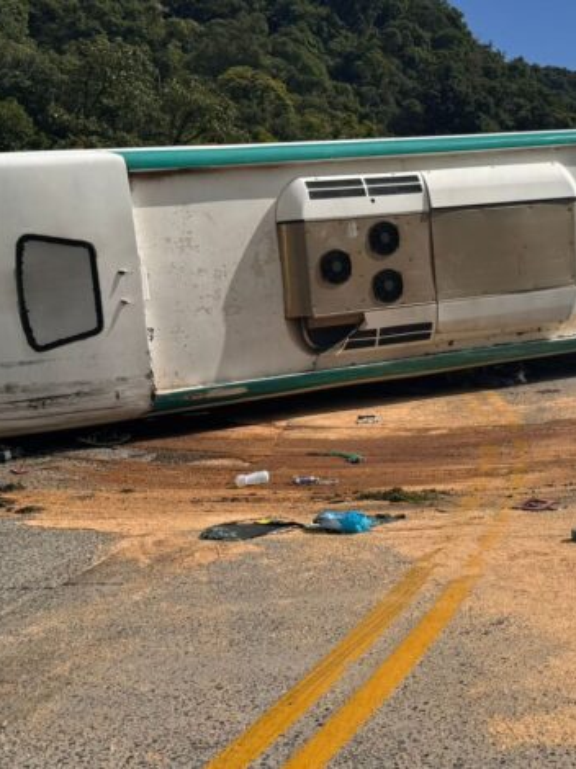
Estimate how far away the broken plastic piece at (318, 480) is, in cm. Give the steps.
Opposite edges: (292, 480), (337, 480)
Real span ≈ 30.5 cm
Span in the image = 337 - 292 = 45 px
Focal length ≈ 1050 px
Depth = focal length × real span / span in the image = 1050 × 30.5 / 45 = 711.7 cm
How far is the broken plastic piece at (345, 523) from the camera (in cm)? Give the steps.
Opposite edges: (313, 521), (377, 521)
Real span ≈ 32.9 cm
Span in the image = 377 - 313 = 64 px
Depth = focal length × real span / span in the image = 1050 × 32.9 / 64 = 539.8 cm
